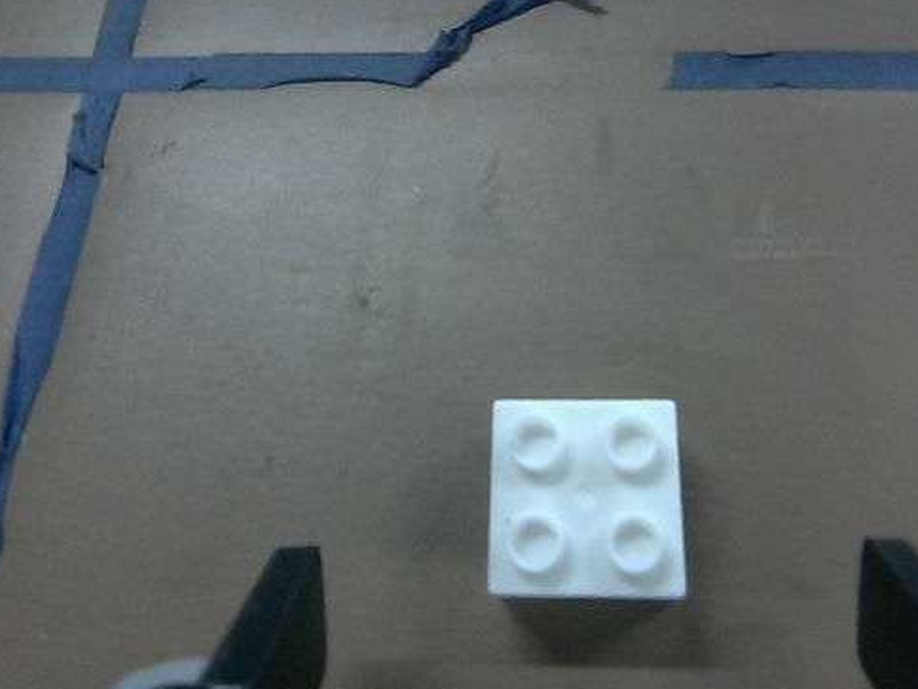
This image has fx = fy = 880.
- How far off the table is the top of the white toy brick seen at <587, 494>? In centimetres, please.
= 2.3
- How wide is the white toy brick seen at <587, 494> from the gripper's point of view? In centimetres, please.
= 3.1
